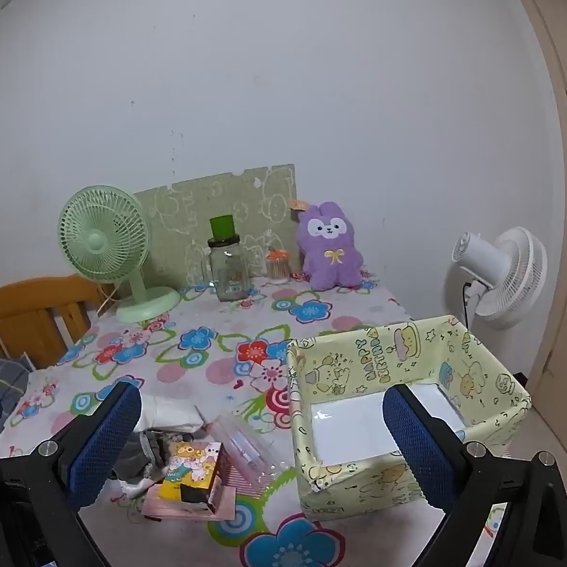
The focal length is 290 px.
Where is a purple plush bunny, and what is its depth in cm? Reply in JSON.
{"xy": [333, 261], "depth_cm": 61.4}
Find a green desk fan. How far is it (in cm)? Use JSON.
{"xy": [103, 230], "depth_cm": 50.6}
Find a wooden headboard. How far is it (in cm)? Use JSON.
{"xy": [19, 310], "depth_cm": 79.7}
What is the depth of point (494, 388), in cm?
19.1
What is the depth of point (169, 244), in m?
0.751
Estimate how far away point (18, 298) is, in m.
0.777
